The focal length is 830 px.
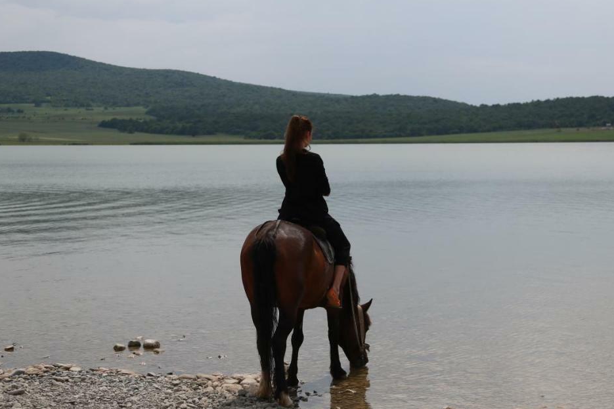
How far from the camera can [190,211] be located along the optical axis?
3011 centimetres

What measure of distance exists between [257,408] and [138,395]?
1.13 meters

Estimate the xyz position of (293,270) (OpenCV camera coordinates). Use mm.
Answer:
(-132, 635, 7976)

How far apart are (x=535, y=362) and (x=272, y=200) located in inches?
987

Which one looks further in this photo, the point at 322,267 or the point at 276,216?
the point at 276,216

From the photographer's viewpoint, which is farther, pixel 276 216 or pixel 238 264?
pixel 276 216

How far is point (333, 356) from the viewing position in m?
9.42

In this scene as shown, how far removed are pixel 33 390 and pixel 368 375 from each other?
3.65 meters

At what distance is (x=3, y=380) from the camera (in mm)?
8464

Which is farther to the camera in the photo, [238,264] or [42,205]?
[42,205]

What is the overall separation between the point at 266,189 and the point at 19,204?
12.6 meters

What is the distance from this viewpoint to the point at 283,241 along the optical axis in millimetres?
7946

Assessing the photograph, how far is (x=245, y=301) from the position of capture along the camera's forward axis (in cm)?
1362

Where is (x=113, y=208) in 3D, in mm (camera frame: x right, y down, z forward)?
(-7412, 158, 32010)

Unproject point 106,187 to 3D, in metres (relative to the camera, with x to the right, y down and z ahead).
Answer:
(-10.62, -0.89, 44.24)

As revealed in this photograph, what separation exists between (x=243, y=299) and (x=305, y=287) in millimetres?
5585

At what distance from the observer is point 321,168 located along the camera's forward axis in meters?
8.62

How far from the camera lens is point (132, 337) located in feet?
37.0

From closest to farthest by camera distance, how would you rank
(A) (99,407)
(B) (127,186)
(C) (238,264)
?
(A) (99,407)
(C) (238,264)
(B) (127,186)

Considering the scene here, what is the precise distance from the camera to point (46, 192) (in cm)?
4057

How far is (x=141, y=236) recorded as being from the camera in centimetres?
2306

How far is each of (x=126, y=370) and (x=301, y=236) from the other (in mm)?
2701

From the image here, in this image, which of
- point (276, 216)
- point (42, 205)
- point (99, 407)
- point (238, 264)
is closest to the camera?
point (99, 407)
